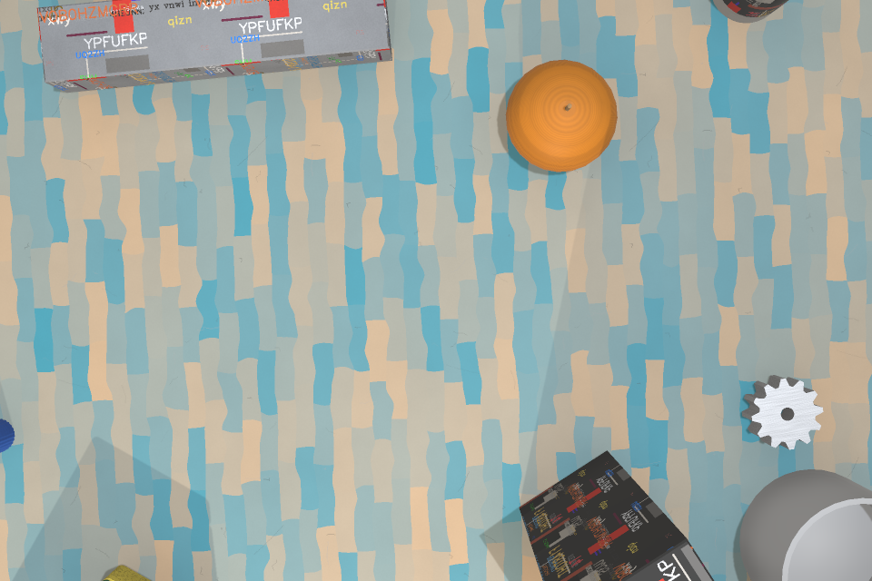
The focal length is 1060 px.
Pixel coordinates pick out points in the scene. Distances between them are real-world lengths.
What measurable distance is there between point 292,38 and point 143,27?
0.272ft

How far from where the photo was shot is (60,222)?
24.73 inches

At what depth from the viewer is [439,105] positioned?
2.053 ft

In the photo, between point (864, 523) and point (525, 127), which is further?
point (864, 523)

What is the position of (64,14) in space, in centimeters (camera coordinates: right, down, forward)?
(-20.6, -15.3, 58.9)

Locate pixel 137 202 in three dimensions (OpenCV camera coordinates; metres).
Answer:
(-0.176, -0.052, 0.628)

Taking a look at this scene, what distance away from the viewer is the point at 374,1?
588 mm

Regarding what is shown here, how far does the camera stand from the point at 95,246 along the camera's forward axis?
2.062ft

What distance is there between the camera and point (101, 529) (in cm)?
63.2

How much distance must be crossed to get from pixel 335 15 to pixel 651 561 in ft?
1.11

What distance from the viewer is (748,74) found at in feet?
2.05

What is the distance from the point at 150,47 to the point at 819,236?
1.314ft

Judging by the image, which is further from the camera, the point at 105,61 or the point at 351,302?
the point at 351,302

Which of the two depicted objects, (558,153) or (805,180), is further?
(805,180)

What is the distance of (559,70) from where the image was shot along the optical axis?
57.6 cm

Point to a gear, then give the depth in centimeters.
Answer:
[790,417], 61.3 centimeters

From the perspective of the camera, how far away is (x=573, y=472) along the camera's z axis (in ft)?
2.06

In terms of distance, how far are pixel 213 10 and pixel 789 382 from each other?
39.1 cm
